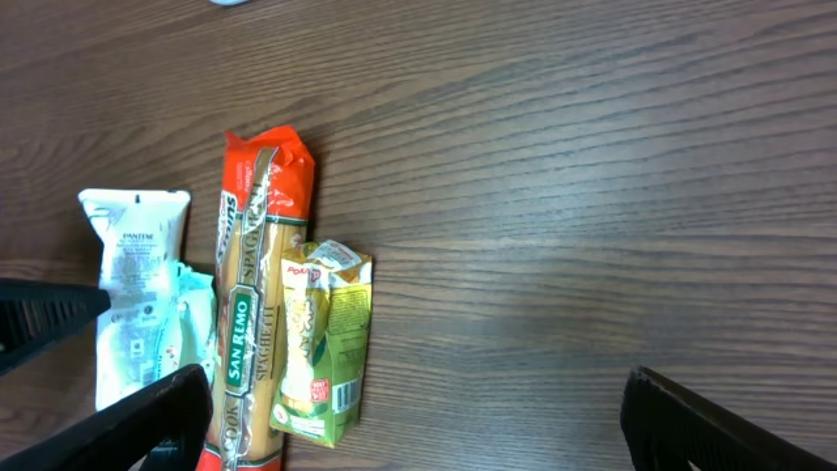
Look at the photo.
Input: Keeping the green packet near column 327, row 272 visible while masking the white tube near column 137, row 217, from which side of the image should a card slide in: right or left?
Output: left
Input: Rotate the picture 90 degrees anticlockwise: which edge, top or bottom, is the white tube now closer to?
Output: bottom
